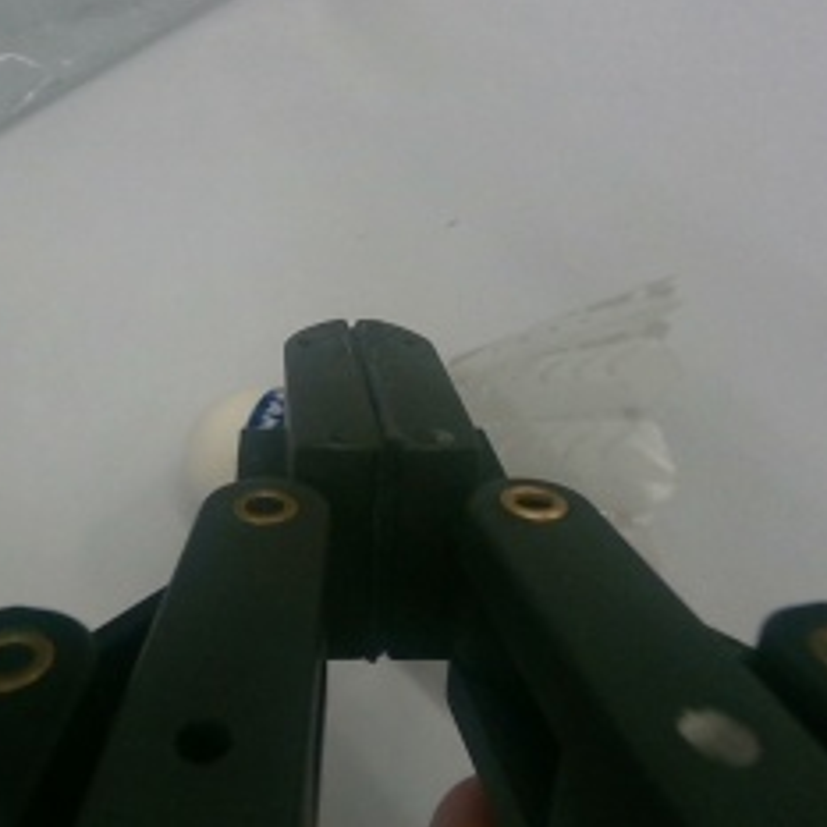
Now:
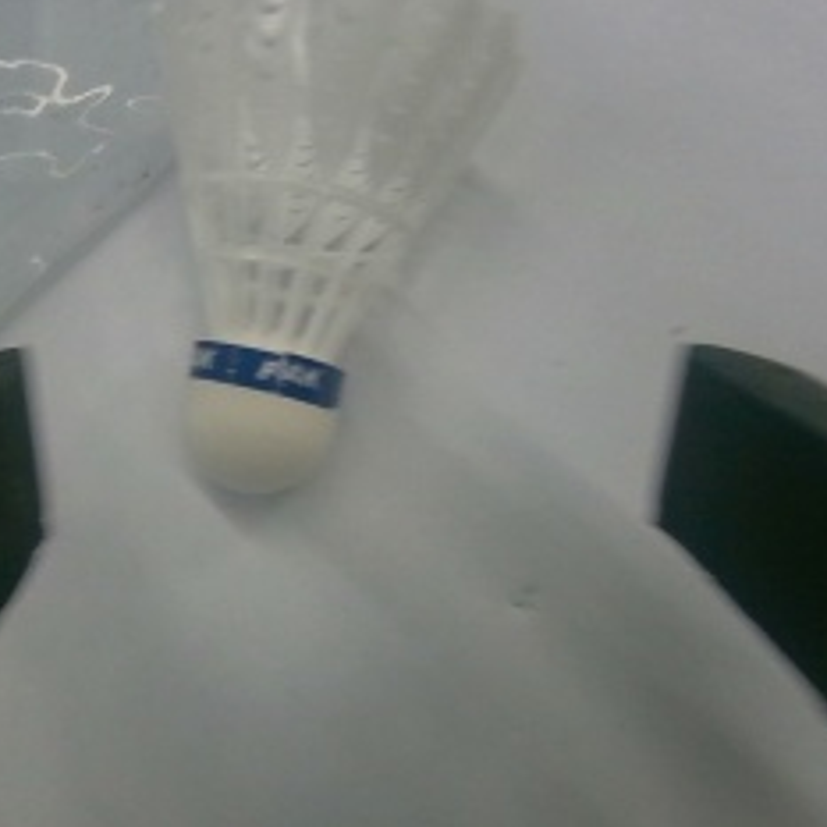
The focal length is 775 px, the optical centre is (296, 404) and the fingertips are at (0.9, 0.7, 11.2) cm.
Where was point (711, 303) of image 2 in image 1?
[481, 207]
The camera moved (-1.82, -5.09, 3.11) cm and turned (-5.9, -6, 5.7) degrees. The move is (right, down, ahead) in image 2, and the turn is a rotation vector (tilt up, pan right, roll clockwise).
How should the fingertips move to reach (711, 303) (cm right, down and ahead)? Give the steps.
In image 1: (481, 207)
Lens distortion: small
Without the rotation = (481, 207) rotated by (5.9, 6, -5.7) degrees = (551, 89)
Disparity in y = 89 - 303 = -214 px
Pixels from centre = 89 - 404 = -315 px
Depth = (focal length · move down - pixels from centre · move ahead) / disparity = (775 · (-5.09) - (-315) · 3.11) / (-214) = (-3944.75 - (-979.65)) / (-214) = -2965.1 / (-214) = 13.9 cm
Right of the camera = (x - centre x) · depth / focal length = (711 - 296) · 13.9 / 775 = 7.4 cm
Down from the camera = (y - centre y) · depth / focal length = (303 - 404) · 13.9 / 775 = -1.8 cm
Offset = (right, down, depth) - fingertips = (7.4, -1.8, 13.9) - (0.9, 0.7, 11.2) = (6.5, -2.5, 2.7) cm
Between the fingers? no
